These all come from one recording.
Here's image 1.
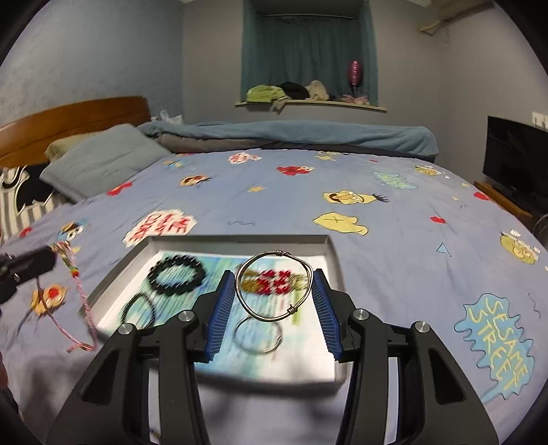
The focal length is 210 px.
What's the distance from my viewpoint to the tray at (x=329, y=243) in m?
About 0.27 metres.
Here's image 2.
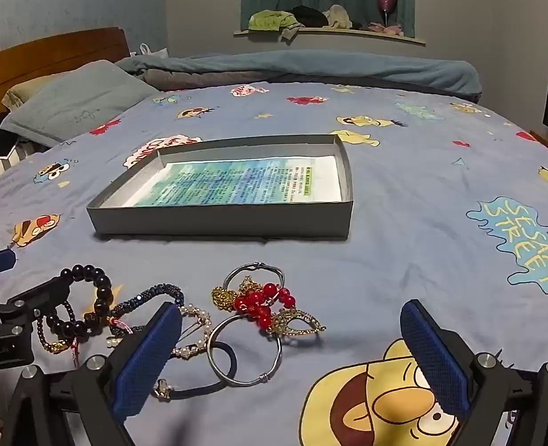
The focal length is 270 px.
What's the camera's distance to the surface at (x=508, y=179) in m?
Estimated at 0.31 metres.
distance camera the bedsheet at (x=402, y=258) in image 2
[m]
The bedsheet at (x=402, y=258) in image 2 sits about 0.20 metres away.
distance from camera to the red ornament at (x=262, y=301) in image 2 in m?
Roughly 0.18 metres.
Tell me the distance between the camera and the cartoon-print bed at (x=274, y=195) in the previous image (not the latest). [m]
Looks like 0.51 metres.
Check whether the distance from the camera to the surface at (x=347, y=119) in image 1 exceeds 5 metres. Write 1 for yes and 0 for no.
0
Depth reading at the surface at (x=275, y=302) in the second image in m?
Approximately 0.18 metres.
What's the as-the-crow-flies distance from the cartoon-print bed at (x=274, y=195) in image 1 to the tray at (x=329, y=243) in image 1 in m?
Straight line: 0.27 metres.
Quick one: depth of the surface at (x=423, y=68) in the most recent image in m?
Approximately 0.93 metres.
